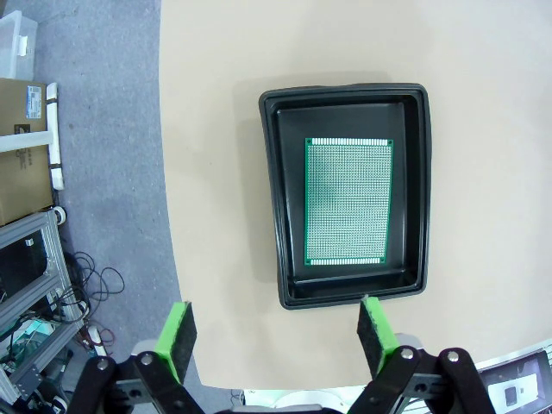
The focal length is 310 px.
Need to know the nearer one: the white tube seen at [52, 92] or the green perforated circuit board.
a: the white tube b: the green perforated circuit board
b
